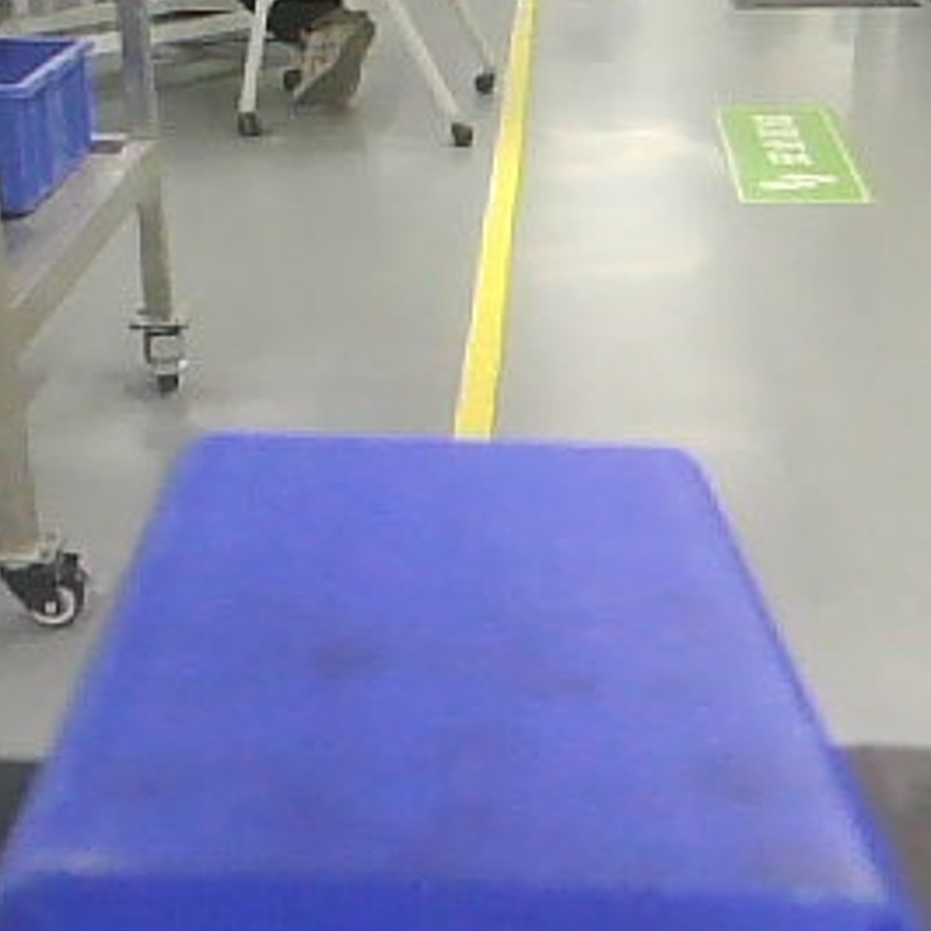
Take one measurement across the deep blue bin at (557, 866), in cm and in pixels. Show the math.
Actual size ≈ 3.9 cm
Edges: (1, 866), (890, 866)
Size in the image = 890 − 1 = 889 px
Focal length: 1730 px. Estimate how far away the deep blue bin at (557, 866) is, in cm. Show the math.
Depth = focal length × actual size ÷ size in the image = 1730 × 3.9 ÷ 889 = 7.6 cm
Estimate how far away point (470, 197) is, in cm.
343.5
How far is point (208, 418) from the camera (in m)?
2.54
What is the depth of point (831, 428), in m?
2.45
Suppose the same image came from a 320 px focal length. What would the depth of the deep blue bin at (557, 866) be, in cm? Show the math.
Depth = focal length × actual size ÷ size in the image = 320 × 3.9 ÷ 889 = 1.4 cm
